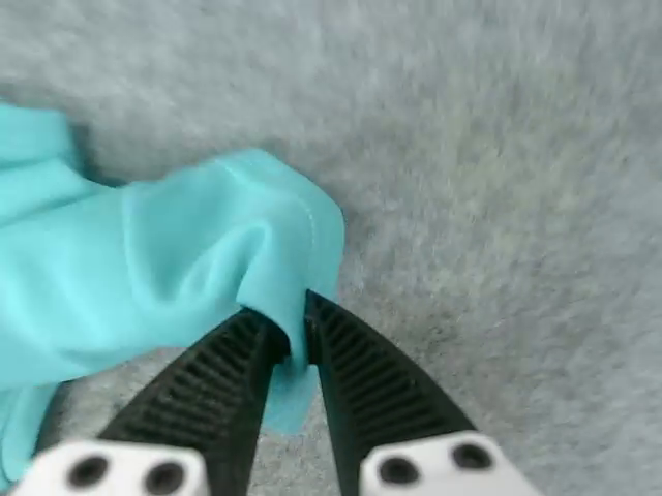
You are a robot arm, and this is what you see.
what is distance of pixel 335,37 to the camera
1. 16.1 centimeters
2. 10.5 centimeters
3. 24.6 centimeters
1
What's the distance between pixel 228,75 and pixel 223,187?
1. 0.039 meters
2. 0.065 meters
1
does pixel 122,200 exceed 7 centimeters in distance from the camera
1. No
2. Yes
2
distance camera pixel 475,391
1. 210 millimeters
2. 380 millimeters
1
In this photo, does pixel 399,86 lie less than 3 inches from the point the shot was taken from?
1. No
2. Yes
1
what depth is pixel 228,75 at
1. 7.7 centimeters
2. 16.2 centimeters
2
